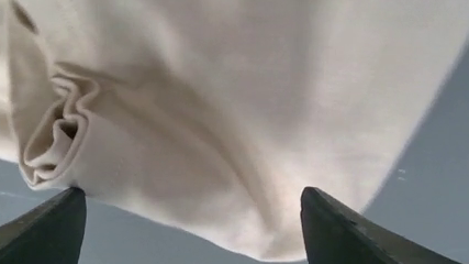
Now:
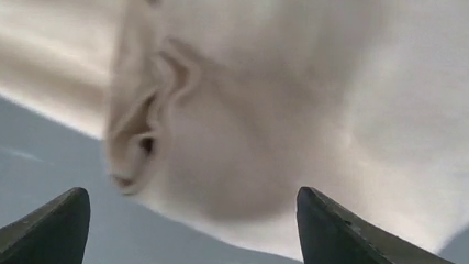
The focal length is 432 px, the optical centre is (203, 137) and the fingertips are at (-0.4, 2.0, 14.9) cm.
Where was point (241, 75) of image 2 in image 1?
[133, 85]
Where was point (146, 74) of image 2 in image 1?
[49, 95]
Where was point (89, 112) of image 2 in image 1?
[1, 138]
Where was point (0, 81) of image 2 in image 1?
out of view
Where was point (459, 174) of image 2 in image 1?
[347, 156]
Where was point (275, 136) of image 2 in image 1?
[180, 133]
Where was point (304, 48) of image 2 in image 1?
[180, 57]
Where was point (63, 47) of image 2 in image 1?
out of view
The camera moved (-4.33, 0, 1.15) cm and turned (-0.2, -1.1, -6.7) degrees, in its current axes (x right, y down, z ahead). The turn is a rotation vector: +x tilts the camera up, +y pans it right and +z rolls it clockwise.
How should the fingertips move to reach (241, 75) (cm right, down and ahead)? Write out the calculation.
In image 1: (133, 85)
Lens distortion: small
Corrected for the turn = (133, 85) rotated by (0.2, 1.1, 6.7) degrees = (148, 76)
Disparity in x = 148 − 241 = -93 px
Pixels from centre = 148 − 203 = -55 px
Depth = (focal length × move right − pixels from centre × move ahead) / disparity = (432 × (-4.33) − (-55) × 1.15) / (-93) = (-1870.56 − (-63.25)) / (-93) = -1807.31 / (-93) = 19.4 cm
Right of the camera = (x − centre x) × depth / focal length = (241 − 203) × 19.4 / 432 = 1.7 cm
Down from the camera = (y − centre y) × depth / focal length = (75 − 137) × 19.4 / 432 = -2.8 cm
Offset = (right, down, depth) − fingertips = (1.7, -2.8, 19.4) − (-0.4, 2.0, 14.9) = (2.1, -4.8, 4.5) cm
Would the fingertips close on that exact spot? no
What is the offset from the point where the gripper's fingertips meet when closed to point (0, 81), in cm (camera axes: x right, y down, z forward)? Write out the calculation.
In image 1: out of view, so can't triangulate
Depth by eye ≈ 19.7 cm
Right of the camera = (x − centre x) × depth / focal length = (0 − 203) × 19.7 / 432 = -9.3 cm
Down from the camera = (y − centre y) × depth / focal length = (81 − 137) × 19.7 / 432 = -2.6 cm
Offset = (right, down, depth) − fingertips = (-9.3, -2.6, 19.7) − (-0.4, 2.0, 14.9) = (-8.9, -4.6, 4.8) cm
Would the fingertips close on that exact spot? no
